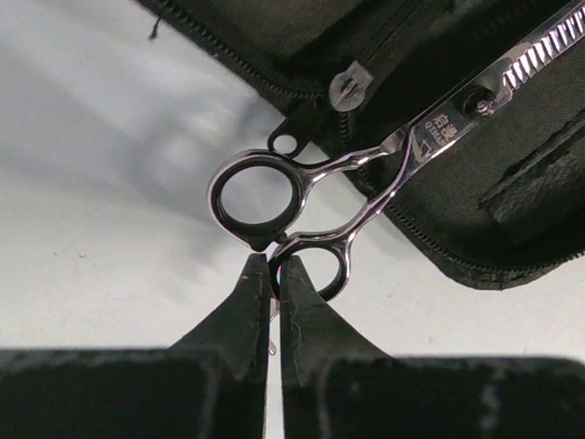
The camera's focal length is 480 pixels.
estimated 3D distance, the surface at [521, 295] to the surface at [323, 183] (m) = 0.10
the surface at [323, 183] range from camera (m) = 0.15
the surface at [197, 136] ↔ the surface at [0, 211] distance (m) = 0.07
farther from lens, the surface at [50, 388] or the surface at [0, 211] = surface at [0, 211]
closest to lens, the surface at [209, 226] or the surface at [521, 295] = surface at [209, 226]
